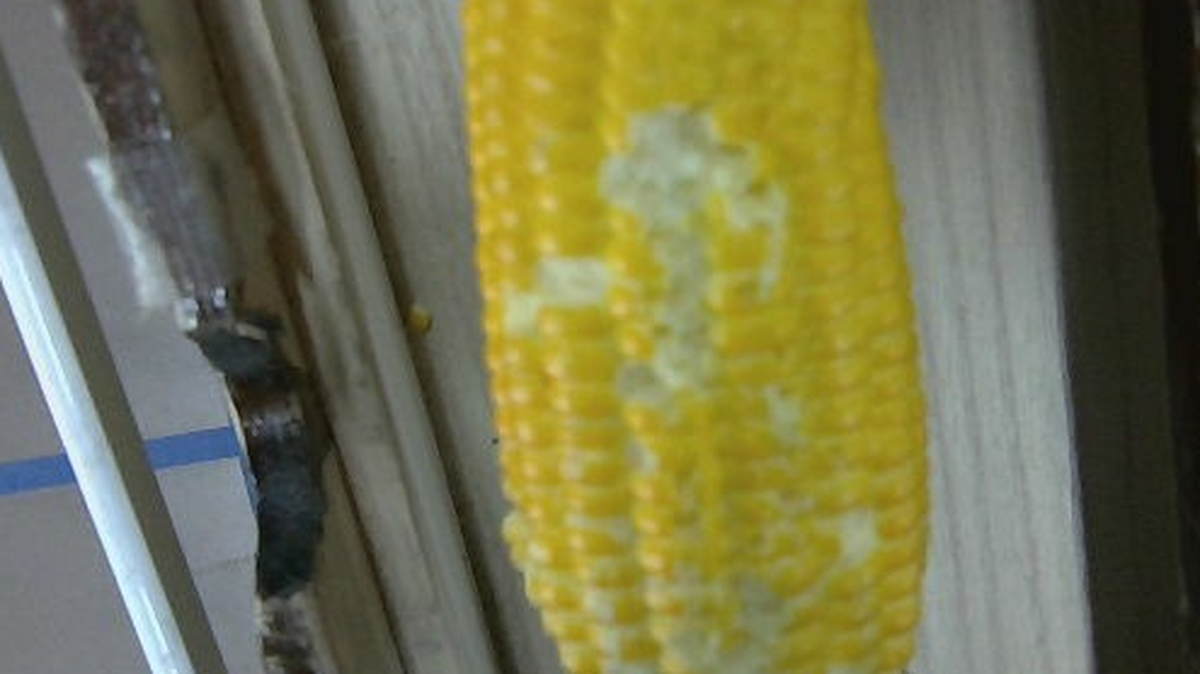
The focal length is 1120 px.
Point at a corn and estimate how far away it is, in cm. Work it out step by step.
Location: (701, 318)
Edge pixels: (487, 299), (901, 256)
Span in the image = √((901 - 487)² + (299 - 256)²) = 416 px
Real span ≈ 4.5 cm
Depth = focal length × real span / span in the image = 1120 × 4.5 / 416 = 12.1 cm
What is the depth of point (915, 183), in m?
0.224
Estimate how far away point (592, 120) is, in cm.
11.2
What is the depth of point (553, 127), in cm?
11.3
